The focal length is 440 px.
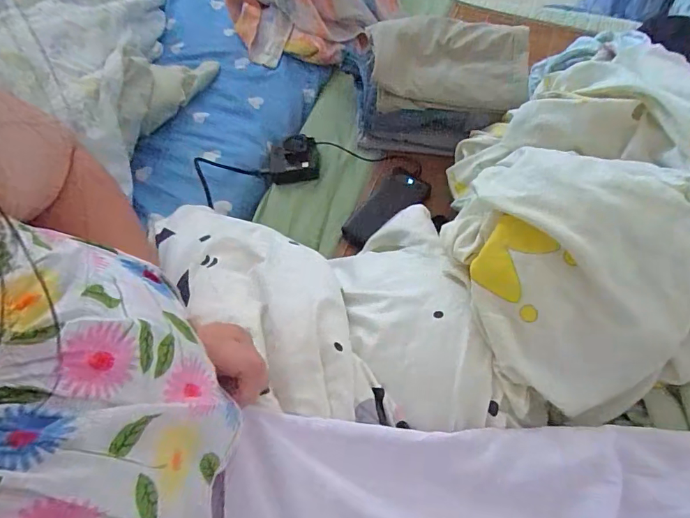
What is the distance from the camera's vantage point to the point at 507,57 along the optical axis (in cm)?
67.7

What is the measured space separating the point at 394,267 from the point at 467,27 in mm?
498

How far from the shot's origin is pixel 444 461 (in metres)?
0.363

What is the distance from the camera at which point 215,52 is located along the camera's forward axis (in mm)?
922

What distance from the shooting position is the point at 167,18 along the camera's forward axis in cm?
98.5

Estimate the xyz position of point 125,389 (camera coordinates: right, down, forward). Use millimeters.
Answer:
(-103, 61, 225)

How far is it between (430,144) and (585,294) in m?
0.436

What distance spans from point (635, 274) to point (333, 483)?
307mm

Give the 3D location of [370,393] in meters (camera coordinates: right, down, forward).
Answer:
(0.024, 0.114, 0.387)

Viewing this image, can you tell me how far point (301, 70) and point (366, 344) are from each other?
656 millimetres

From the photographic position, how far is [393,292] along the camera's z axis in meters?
0.436

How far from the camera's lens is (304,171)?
75.4 cm

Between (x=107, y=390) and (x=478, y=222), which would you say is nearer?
(x=107, y=390)

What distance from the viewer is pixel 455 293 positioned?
434mm

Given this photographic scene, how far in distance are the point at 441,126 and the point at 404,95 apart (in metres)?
0.081

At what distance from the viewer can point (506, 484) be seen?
0.368 metres

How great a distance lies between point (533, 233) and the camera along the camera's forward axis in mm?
385

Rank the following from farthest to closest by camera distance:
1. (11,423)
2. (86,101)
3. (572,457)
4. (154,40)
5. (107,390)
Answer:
(154,40) > (86,101) > (572,457) > (107,390) > (11,423)

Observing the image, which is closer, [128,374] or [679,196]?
[128,374]

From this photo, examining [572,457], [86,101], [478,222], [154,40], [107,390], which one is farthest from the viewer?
[154,40]

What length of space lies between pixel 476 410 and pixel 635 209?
23.3cm

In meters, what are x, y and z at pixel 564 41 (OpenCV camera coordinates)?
(0.498, -0.492, 0.924)

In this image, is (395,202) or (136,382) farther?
(395,202)
